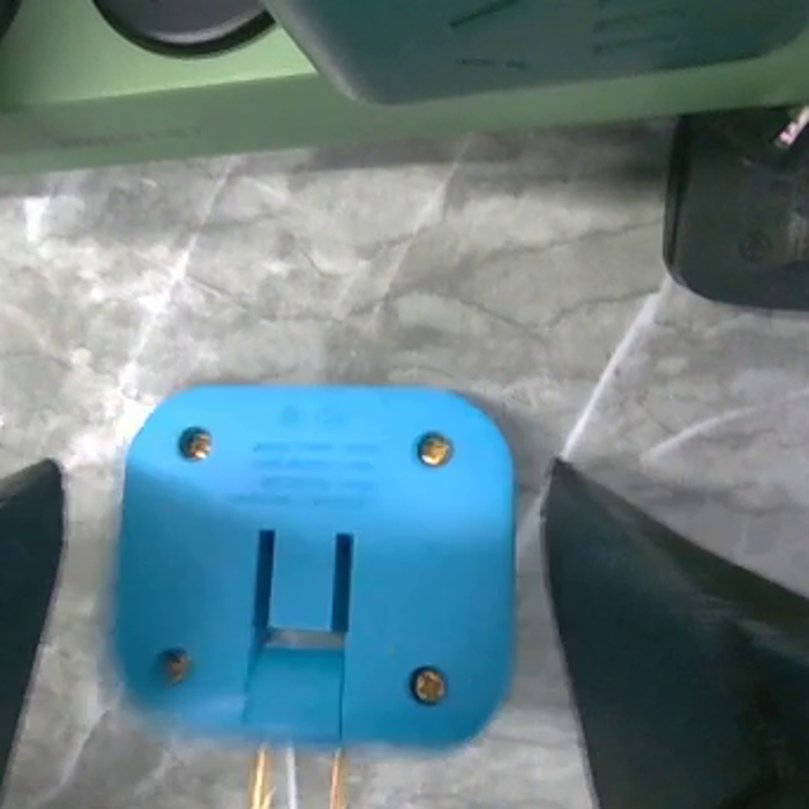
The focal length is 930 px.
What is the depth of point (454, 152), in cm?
15.8
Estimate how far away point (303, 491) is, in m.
0.154
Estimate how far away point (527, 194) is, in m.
0.157
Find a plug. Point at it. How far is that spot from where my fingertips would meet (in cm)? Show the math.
Where the fingertips would meet: at (297, 490), depth ≈ 14.9 cm
Plug: at (314, 564), depth ≈ 15.3 cm
Forward = object depth − fingertip depth = 15.3 − 14.9 = 0.4 cm
Right of the fingertips ≈ 0.3 cm
Down from the fingertips ≈ 1.3 cm
Distance = √(forward² + right² + down²) = √(0.4² + 0.3² + 1.3²) = 1.4 cm
